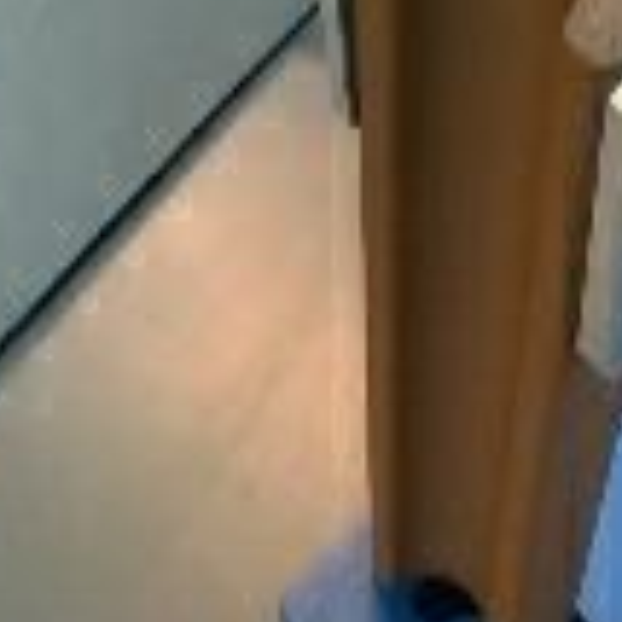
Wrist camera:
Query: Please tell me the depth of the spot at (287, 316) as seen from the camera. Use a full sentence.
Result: The distance from the camera to the spot at (287, 316) is 35.4 cm.
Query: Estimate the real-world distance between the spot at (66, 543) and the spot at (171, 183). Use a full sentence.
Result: Measured point to point, the spot at (66, 543) and the spot at (171, 183) are 13.1 cm apart.
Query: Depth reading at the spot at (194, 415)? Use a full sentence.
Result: From where the picture was taken, the spot at (194, 415) is about 33.3 cm away.
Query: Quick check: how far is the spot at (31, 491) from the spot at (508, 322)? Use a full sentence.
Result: As the crow flies, the spot at (31, 491) to the spot at (508, 322) is 21.4 cm.
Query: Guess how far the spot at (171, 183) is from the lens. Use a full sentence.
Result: The range from the camera to the spot at (171, 183) is 39.6 cm.
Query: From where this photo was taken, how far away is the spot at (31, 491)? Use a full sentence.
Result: In camera coordinates, the spot at (31, 491) has a depth of 32.2 cm.
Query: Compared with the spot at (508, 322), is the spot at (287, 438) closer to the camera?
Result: No
